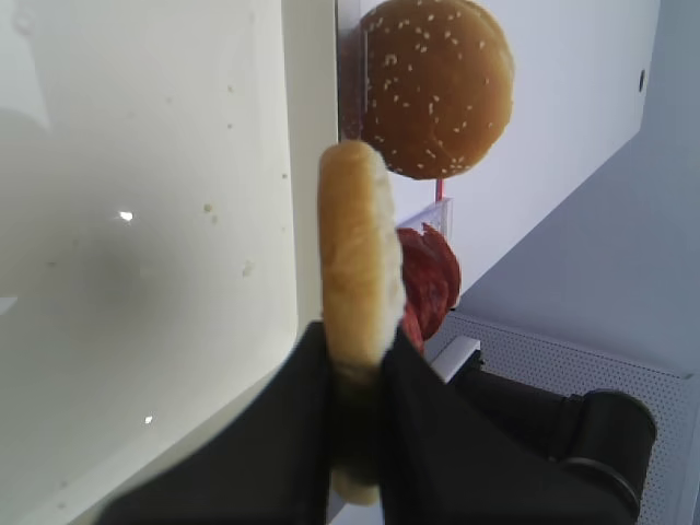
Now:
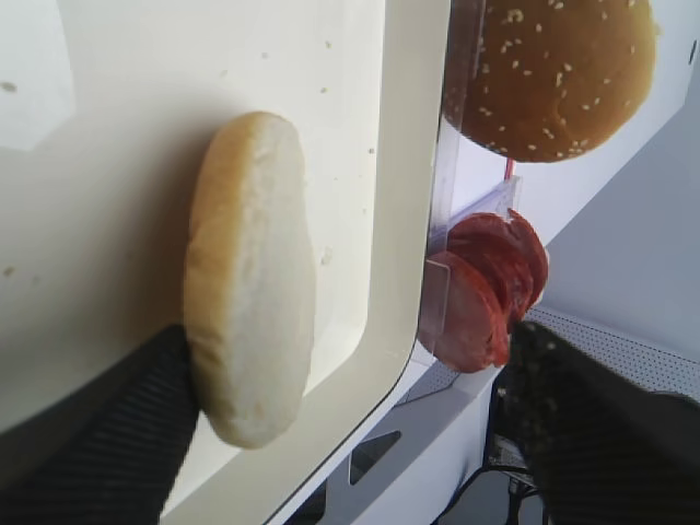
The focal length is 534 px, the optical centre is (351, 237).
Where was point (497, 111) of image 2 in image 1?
[388, 137]
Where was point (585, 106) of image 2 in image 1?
[456, 129]
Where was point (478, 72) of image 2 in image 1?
[368, 107]
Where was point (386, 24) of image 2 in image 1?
[286, 71]
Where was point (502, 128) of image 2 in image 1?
[394, 151]
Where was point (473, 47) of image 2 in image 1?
[362, 86]
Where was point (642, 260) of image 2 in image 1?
[617, 280]
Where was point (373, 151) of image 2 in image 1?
[286, 176]
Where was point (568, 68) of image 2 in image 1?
[436, 99]
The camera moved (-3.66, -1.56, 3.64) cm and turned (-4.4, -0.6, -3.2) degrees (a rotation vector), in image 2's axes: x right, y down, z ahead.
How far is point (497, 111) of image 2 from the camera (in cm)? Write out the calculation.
Match in image 1: (388, 137)
Lens distortion: small
Without the rotation = (388, 137) rotated by (4.4, 0.6, 3.2) degrees = (401, 96)
Shift in x = 401 - 497 = -96 px
Pixels from centre = 401 - 351 = 50 px
Depth = (focal length * move right - pixels from centre * move ahead) / shift = (534 * (-3.66) - 50 * 3.64) / (-96) = (-1954.44 - 182) / (-96) = -2136.44 / (-96) = 22.3 cm
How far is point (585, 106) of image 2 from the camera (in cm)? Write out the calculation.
Match in image 1: (456, 129)
Lens distortion: small
Without the rotation = (456, 129) rotated by (4.4, 0.6, 3.2) degrees = (471, 92)
Shift in x = 471 - 585 = -114 px
Pixels from centre = 471 - 351 = 120 px
Depth = (focal length * move right - pixels from centre * move ahead) / shift = (534 * (-3.66) - 120 * 3.64) / (-114) = (-1954.44 - 436.8) / (-114) = -2391.24 / (-114) = 21.0 cm
